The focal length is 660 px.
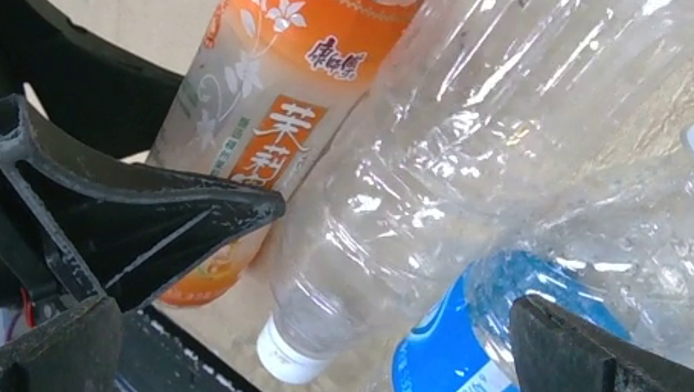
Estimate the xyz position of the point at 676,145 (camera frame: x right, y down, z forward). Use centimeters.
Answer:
(9.3, -1.4, 19.1)

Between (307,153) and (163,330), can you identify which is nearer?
(307,153)

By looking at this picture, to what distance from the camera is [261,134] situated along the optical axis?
231mm

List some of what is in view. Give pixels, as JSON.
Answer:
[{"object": "clear bottle", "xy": [485, 60]}]

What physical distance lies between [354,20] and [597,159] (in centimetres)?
8.6

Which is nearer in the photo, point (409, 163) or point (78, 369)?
point (78, 369)

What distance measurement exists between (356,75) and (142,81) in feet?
0.33

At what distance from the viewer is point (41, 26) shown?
0.762 ft

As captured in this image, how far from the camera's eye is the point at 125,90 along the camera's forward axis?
0.873ft

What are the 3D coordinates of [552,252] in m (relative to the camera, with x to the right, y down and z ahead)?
(0.054, 0.015, 0.174)

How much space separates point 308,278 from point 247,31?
0.278 feet

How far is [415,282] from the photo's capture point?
210 mm

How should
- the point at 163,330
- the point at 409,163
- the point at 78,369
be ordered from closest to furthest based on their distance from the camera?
the point at 78,369 → the point at 409,163 → the point at 163,330

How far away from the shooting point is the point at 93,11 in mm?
428

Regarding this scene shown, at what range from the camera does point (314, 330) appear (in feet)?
0.77

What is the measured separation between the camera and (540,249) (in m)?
0.18

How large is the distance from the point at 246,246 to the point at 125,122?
73mm

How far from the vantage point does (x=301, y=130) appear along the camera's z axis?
8.99 inches
